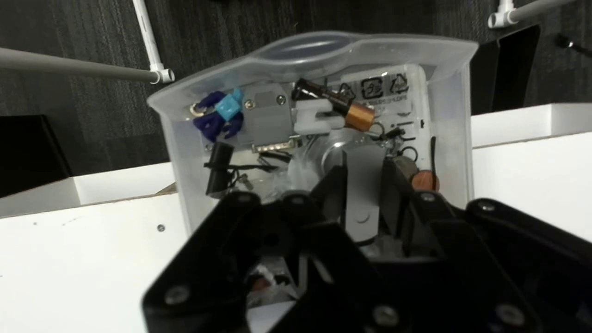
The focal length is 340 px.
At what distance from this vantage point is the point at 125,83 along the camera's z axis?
1099 mm

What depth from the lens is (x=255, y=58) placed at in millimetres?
164

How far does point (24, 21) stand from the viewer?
1078mm

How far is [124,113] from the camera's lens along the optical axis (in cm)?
111.7

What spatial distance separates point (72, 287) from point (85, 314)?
0.106ft

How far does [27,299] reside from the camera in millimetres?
357

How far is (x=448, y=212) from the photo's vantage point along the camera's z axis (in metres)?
0.12

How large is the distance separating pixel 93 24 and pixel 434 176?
47.88 inches

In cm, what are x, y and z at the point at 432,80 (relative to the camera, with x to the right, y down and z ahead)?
(7.8, -5.1, 19.7)

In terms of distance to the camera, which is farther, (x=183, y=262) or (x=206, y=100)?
(x=206, y=100)

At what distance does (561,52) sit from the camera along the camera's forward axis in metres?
1.05

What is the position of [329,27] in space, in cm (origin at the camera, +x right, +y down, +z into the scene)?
(9.7, -43.2, 104.3)

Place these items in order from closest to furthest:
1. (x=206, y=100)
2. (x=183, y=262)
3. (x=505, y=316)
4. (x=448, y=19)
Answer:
1. (x=505, y=316)
2. (x=183, y=262)
3. (x=206, y=100)
4. (x=448, y=19)

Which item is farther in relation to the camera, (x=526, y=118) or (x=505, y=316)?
(x=526, y=118)

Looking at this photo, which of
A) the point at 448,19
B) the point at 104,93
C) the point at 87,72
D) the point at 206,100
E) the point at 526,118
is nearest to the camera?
the point at 206,100

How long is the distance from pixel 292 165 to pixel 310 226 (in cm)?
10.0

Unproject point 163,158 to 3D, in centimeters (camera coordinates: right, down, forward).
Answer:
(-45.0, -3.2, 114.0)

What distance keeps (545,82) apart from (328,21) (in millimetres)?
705

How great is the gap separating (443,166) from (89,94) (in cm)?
121.3

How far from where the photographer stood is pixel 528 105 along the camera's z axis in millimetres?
1078

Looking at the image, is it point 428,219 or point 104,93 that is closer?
point 428,219

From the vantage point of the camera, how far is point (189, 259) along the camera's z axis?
92 mm

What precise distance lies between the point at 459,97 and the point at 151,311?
0.546ft
